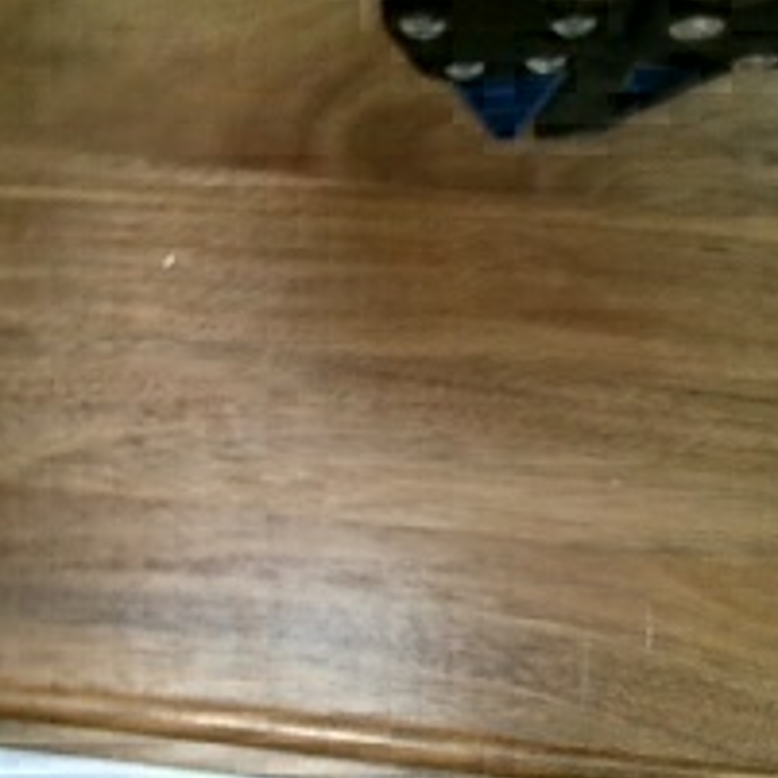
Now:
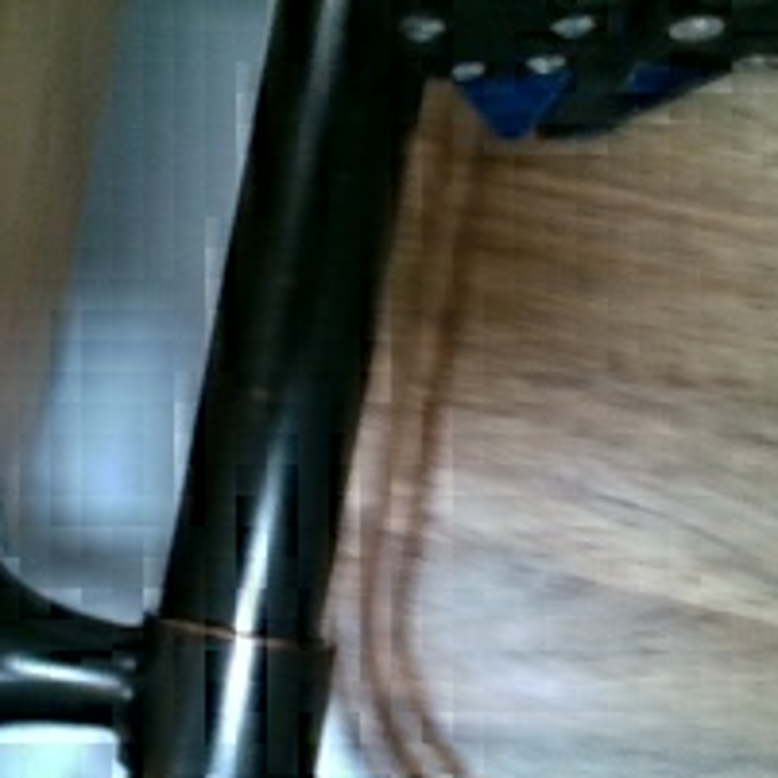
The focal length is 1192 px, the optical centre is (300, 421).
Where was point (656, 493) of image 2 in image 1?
out of view
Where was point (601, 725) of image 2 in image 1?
out of view
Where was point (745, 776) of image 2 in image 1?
out of view
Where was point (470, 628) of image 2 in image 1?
out of view
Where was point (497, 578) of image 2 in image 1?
out of view
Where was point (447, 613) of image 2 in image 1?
out of view
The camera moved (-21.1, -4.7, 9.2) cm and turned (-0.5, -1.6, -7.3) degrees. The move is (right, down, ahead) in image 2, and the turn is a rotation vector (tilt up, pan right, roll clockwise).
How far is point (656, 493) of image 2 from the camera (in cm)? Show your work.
Same point in image 1: out of view, so can't triangulate
Depth by eye ≈ 22.0 cm
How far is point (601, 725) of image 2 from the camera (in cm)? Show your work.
Same point in image 1: out of view, so can't triangulate
Depth by eye ≈ 21.7 cm
